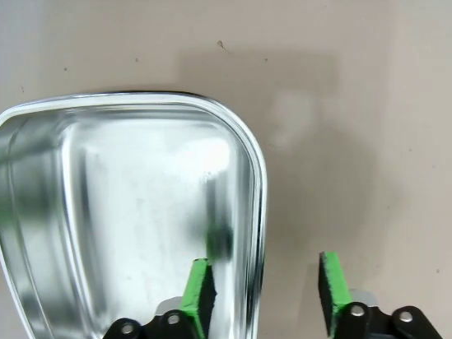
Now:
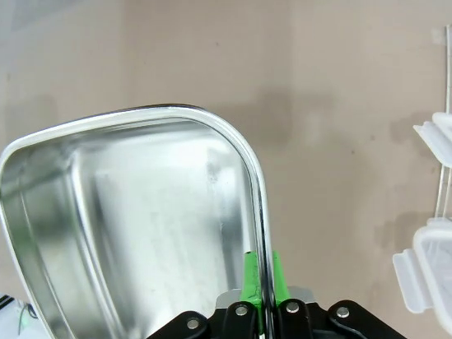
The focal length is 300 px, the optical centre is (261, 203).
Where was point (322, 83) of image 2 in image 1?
[422, 157]
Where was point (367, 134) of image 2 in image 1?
out of view
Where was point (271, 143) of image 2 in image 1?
[315, 260]
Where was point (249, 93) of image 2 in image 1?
[286, 163]
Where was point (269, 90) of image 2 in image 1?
[328, 160]
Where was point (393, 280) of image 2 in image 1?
out of view
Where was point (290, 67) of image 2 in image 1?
[373, 117]
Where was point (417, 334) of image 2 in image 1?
out of view
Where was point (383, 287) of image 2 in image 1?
out of view
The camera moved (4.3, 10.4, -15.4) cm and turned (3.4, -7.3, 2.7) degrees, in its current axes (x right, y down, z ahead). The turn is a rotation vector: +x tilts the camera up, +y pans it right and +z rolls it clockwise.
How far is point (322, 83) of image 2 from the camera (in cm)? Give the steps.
Same point in image 1: (422, 157)
Lens distortion: too large to triangulate
Estimated depth ≈ 29.1 cm
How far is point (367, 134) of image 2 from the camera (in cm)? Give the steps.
Same point in image 1: out of view, so can't triangulate
Estimated depth ≈ 30.0 cm
